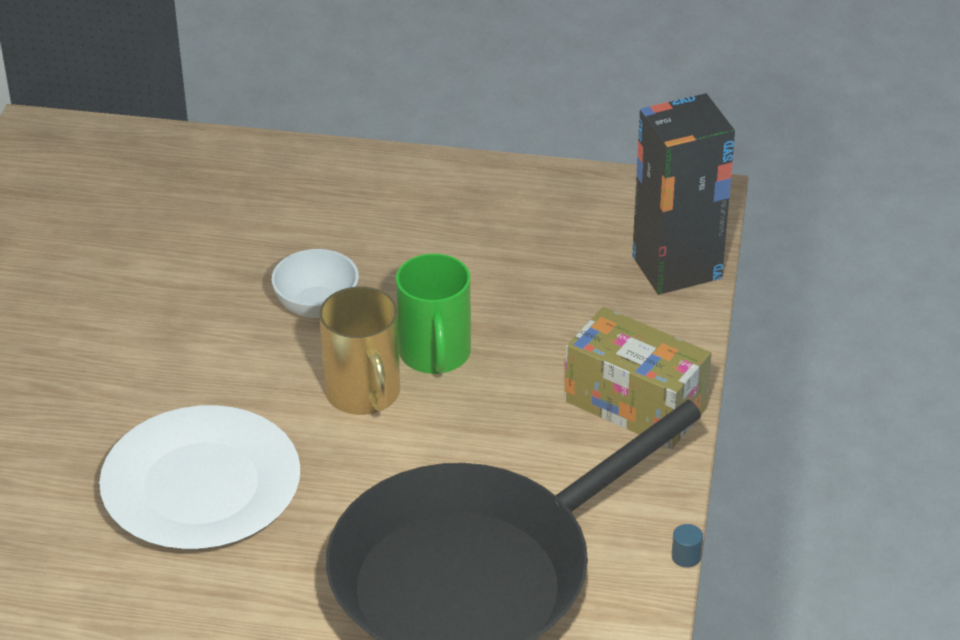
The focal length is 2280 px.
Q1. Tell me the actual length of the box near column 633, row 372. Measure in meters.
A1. 0.15 metres

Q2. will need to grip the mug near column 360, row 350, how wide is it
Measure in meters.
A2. 0.08 metres

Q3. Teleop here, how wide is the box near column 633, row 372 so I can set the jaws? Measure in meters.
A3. 0.10 metres

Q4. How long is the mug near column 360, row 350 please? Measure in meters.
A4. 0.13 metres

